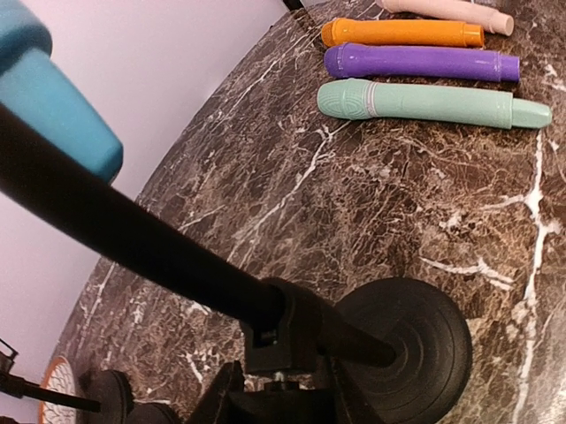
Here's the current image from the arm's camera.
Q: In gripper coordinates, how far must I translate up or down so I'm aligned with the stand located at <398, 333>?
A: Down by 5.0 cm.
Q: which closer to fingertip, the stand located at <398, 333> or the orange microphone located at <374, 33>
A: The stand.
